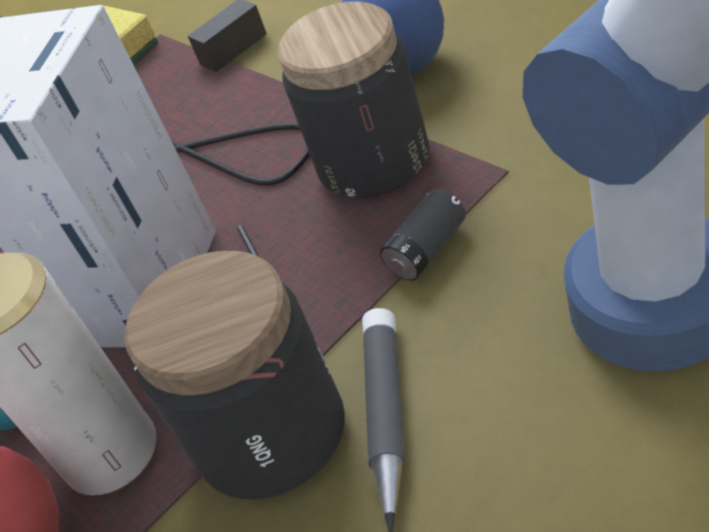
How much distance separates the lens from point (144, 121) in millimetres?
552

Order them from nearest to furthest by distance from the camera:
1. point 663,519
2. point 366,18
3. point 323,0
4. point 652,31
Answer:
point 652,31 → point 663,519 → point 366,18 → point 323,0

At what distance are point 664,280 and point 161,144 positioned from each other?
28.8 centimetres

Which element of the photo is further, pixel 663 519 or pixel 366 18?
pixel 366 18

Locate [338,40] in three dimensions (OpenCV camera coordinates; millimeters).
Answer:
(-9, -128, 564)

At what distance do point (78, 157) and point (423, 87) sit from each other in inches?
10.87

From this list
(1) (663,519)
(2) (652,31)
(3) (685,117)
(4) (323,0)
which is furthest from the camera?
(4) (323,0)

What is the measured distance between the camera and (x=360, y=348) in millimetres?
538

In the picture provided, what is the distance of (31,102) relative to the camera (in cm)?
46.6

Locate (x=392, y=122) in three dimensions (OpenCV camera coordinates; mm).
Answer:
(22, -83, 579)

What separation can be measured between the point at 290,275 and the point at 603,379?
196 mm

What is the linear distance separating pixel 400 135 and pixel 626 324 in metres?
0.192

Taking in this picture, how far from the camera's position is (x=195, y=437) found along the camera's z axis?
447mm

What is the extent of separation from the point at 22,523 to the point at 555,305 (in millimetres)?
284

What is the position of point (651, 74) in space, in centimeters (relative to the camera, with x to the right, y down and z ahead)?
(10.9, -7.0, 36.4)

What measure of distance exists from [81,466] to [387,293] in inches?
7.42

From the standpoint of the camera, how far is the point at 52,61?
0.488m

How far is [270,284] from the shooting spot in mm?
440

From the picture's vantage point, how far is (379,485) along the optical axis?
461 mm

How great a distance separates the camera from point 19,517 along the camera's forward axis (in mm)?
451

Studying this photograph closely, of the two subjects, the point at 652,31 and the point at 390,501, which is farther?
the point at 390,501

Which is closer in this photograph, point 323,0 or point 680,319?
point 680,319

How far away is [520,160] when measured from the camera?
23.94 inches
